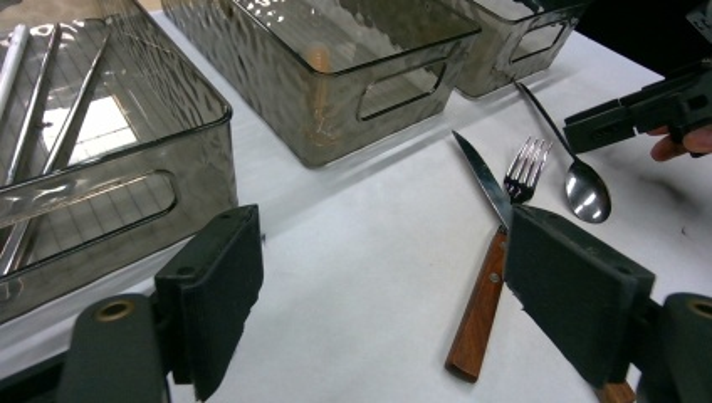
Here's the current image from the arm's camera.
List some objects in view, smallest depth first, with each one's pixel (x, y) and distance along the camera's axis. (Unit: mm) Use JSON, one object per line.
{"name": "clear gray plastic bin", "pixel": [151, 163], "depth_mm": 154}
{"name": "knife with wooden handle", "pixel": [465, 356], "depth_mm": 182}
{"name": "clear gray plastic bin", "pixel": [331, 78], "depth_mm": 200}
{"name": "silver metal utensil", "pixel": [34, 108], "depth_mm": 247}
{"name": "silver metal spoon", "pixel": [586, 193], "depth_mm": 278}
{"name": "silver metal utensil", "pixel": [524, 172], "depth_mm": 291}
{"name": "clear gray plastic bin", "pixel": [519, 39], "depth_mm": 316}

